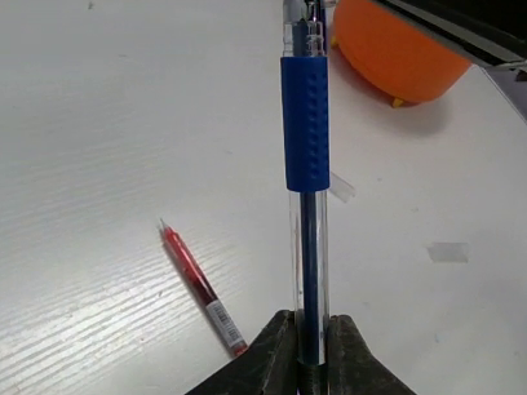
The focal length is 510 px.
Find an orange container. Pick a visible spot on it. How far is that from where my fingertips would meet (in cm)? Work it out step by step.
Where the fingertips would meet: pixel (314, 323), depth ~ 14.9 cm
Orange container: pixel (395, 57), depth ~ 45.1 cm
Ahead = object depth - fingertip depth = 45.1 - 14.9 = 30.2 cm
Right of the fingertips ~ 6.1 cm
Down from the fingertips ~ -20.5 cm
Total distance = sqrt(ahead**2 + right**2 + down**2) = sqrt(30.2**2 + 6.1**2 + (-20.5)**2) = 37.0 cm
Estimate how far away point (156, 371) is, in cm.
28.1
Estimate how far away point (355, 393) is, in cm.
8.6
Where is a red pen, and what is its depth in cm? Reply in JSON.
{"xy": [182, 257], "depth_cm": 31.7}
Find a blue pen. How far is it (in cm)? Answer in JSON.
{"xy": [302, 57], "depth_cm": 10.9}
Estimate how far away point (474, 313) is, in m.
0.430
